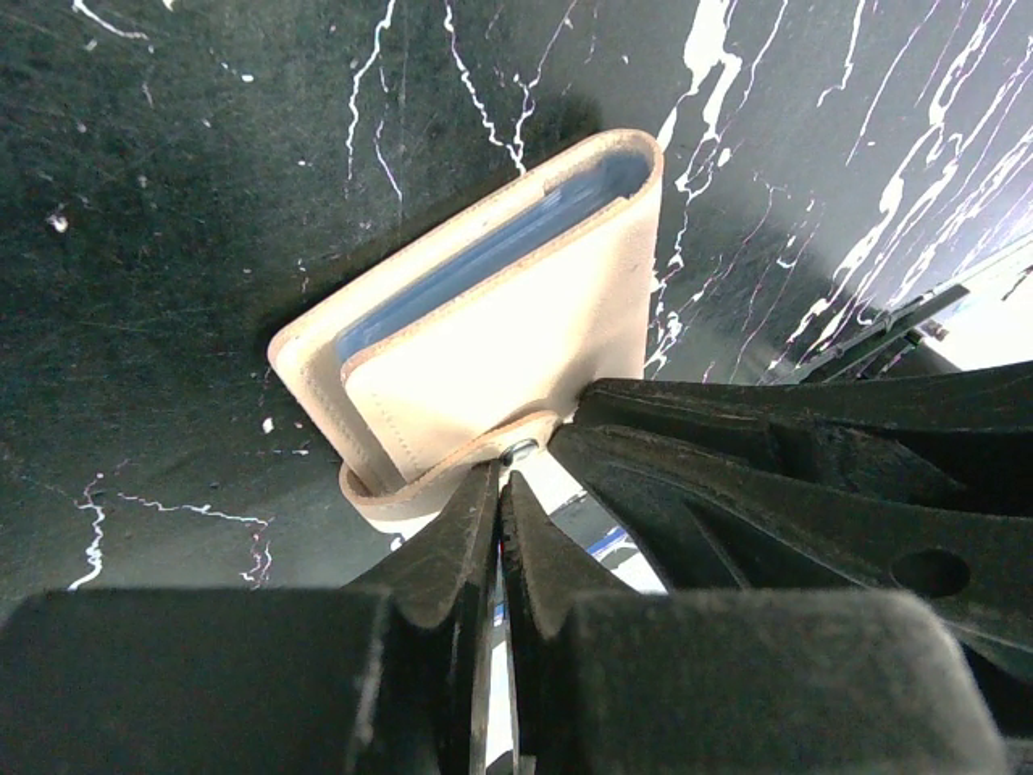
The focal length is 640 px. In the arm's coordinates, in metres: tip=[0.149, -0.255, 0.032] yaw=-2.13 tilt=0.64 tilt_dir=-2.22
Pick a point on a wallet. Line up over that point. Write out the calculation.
Wallet: pixel (449, 356)
Going straight down, the gripper lands at: (454, 420)
Offset right in the image ≈ -0.008 m
Offset up in the image ≈ 0.047 m
Image right, in the arm's axes = (cos(yaw), sin(yaw)) = (cos(-2.13), sin(-2.13)) = (-0.531, -0.848)
Image up, in the arm's axes = (-sin(yaw), cos(yaw)) = (0.848, -0.531)
Move = offset right × image right + offset up × image up = -0.008 × (-0.531, -0.848) + 0.047 × (0.848, -0.531) = (0.044, -0.018) m
New position = tip + move = (0.149, -0.255) + (0.044, -0.018) = (0.193, -0.273) m
Distance to move = √(0.044² + (-0.018)²) = 0.048 m
Lined up before the move (within 0.02 m)? 0.048 ≥ 0.02, so no
